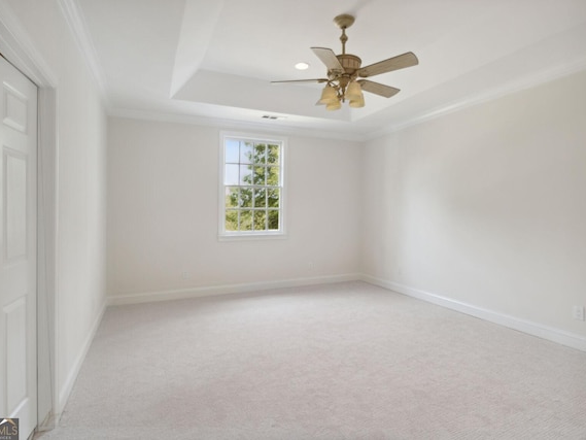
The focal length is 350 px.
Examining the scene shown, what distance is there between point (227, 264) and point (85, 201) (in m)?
2.45

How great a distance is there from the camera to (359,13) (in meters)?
2.94

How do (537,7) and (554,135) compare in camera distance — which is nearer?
(537,7)

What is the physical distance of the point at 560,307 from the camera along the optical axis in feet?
11.2

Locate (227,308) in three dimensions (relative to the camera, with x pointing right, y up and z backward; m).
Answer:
(-0.84, -1.12, -4.40)

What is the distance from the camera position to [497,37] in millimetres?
3000

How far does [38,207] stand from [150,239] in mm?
2798

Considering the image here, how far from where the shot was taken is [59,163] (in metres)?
2.10

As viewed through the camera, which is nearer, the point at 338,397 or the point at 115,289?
the point at 338,397

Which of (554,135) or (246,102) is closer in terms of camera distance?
(554,135)

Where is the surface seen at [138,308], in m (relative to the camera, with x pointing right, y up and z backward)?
(-1.95, -1.12, -4.35)

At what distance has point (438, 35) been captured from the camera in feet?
11.0

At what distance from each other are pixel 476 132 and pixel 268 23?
2.71 m

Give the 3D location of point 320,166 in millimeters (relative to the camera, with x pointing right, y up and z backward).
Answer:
(458, 893, -5840)

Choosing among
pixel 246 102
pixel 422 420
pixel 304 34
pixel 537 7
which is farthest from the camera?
pixel 246 102

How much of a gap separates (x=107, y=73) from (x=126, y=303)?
2813 mm

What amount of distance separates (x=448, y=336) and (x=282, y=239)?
2.80 metres

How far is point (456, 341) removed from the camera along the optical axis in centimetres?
340

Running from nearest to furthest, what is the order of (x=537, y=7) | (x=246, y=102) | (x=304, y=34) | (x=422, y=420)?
(x=422, y=420) → (x=537, y=7) → (x=304, y=34) → (x=246, y=102)

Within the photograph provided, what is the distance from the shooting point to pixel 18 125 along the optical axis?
170cm

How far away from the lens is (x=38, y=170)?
6.37 ft

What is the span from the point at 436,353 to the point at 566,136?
2352 millimetres

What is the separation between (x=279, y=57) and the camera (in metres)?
3.74
